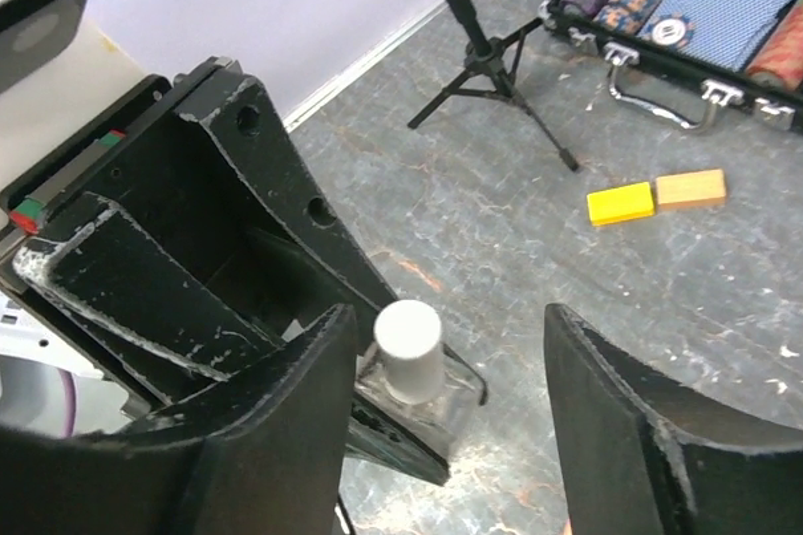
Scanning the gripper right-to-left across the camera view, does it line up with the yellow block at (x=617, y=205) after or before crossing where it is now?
Before.

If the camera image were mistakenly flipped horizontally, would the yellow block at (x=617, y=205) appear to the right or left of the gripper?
Left.

